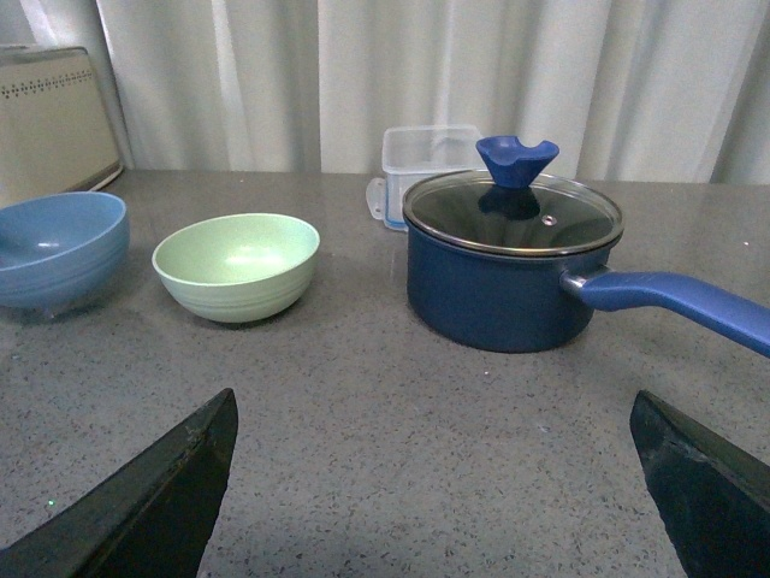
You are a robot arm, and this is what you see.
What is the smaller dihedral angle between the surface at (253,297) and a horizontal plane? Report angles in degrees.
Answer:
75
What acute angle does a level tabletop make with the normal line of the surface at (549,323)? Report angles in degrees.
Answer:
5
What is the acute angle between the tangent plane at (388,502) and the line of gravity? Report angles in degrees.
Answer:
90
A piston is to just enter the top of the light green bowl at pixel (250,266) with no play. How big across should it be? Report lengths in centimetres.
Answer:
13
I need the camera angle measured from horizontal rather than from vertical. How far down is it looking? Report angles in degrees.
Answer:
30
